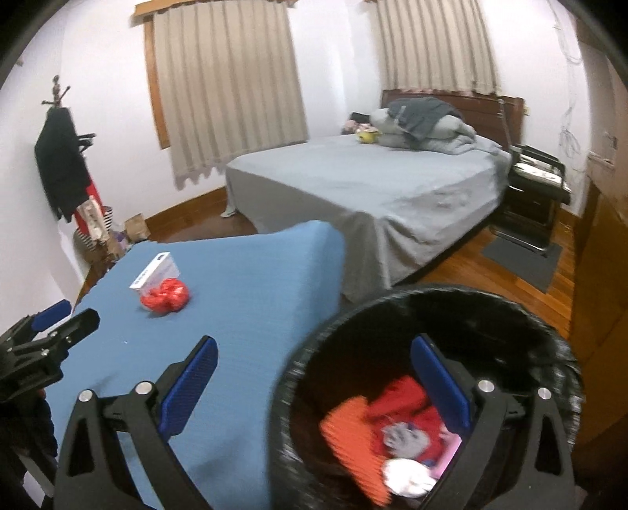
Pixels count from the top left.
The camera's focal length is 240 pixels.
**Question:** camera to the surface at (165, 91) distance pls
In mm, please. Leave out the unit.
**Answer:** 1476

**Question:** Camera-to-surface at (479, 143) range (mm)? Leave out the unit.
**Answer:** 1426

**Question:** What's the depth of the surface at (245, 316) in this frame (mm)? Leave out the unit.
**Answer:** 321

